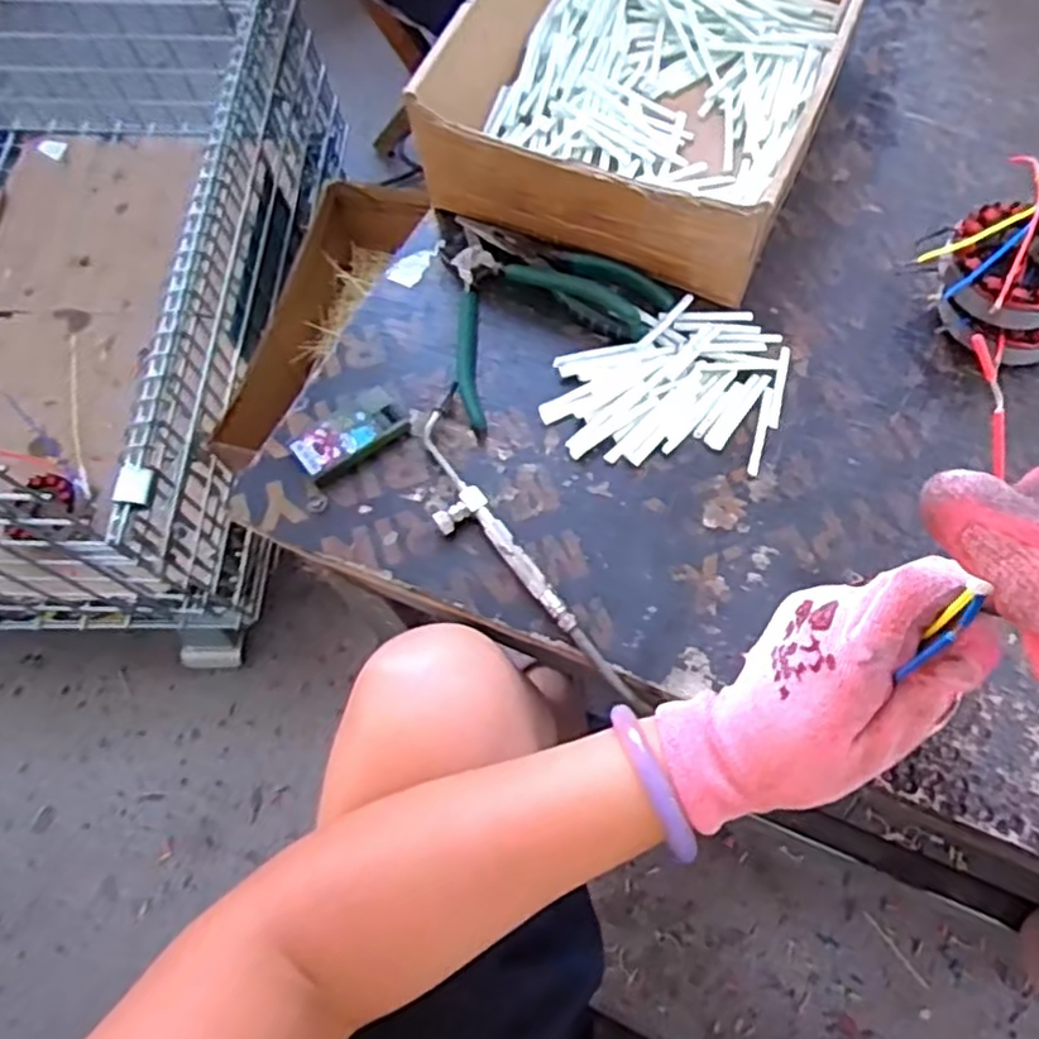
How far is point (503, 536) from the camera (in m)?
0.456
